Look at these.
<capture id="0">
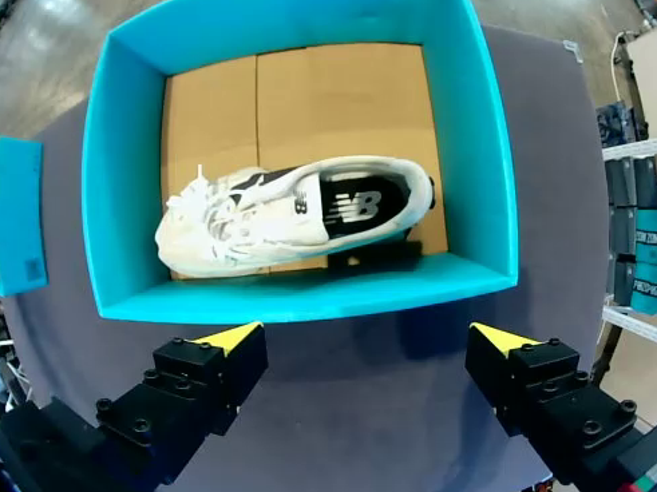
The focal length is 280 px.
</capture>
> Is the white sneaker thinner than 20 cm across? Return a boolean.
True
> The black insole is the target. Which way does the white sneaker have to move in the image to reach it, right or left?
Right.
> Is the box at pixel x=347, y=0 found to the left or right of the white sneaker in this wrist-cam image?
Right.
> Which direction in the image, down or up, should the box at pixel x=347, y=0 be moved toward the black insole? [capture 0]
Down.
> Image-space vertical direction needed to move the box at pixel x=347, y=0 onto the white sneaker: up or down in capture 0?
Down.
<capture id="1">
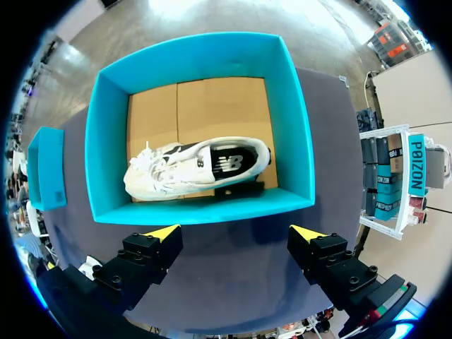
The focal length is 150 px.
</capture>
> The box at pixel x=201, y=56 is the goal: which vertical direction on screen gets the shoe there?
Up.
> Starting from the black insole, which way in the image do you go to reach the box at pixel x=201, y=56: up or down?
Up.
